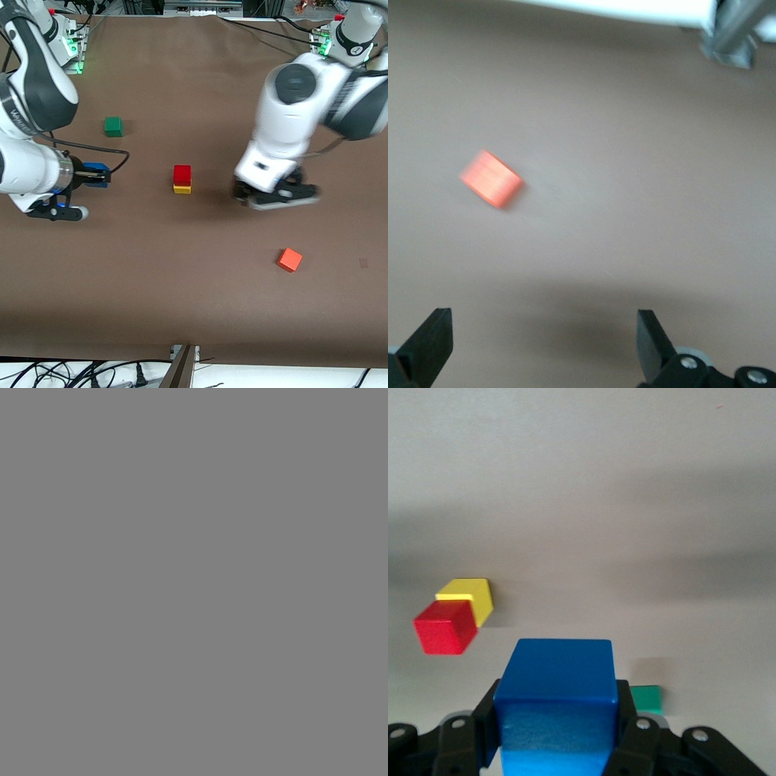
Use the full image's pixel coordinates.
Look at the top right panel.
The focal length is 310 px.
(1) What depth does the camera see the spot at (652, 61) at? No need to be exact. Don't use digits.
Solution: forty-seven centimetres
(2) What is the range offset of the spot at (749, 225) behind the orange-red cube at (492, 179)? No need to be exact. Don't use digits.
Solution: six centimetres
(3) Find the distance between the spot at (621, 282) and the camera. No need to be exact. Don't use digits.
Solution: forty-four centimetres
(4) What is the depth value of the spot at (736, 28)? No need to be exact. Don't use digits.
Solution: thirty-nine centimetres
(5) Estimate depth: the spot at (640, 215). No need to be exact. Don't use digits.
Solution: forty-five centimetres
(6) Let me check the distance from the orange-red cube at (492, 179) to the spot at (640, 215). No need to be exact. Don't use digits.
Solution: twenty-one centimetres
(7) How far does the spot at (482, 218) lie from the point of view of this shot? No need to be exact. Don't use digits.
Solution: forty-three centimetres
